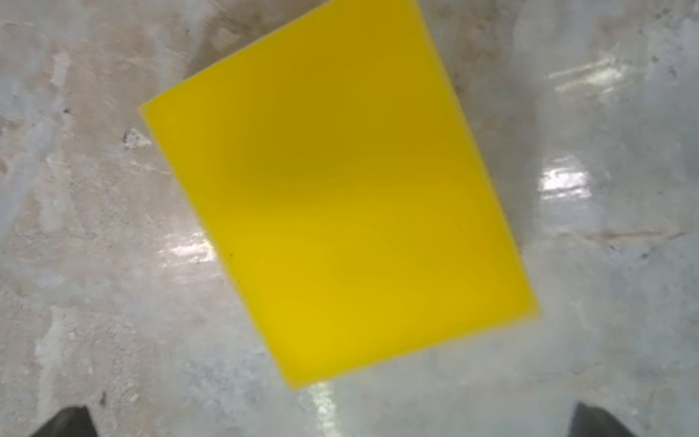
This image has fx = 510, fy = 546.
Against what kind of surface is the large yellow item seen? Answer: The yellow item is on or just above a shiny, mottled grey and beige surface.
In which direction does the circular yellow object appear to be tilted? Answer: It is rectangular, not circular.
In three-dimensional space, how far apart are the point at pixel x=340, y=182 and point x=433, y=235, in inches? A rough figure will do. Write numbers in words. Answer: one inch
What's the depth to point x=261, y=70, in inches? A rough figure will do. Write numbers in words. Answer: four inches
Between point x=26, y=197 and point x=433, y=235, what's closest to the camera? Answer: point x=433, y=235
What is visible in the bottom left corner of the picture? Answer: It is a dark, blurred tip that appears to be part of the gripper.
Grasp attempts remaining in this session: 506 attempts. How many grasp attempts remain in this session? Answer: There are 506 attempts remaining in this session.
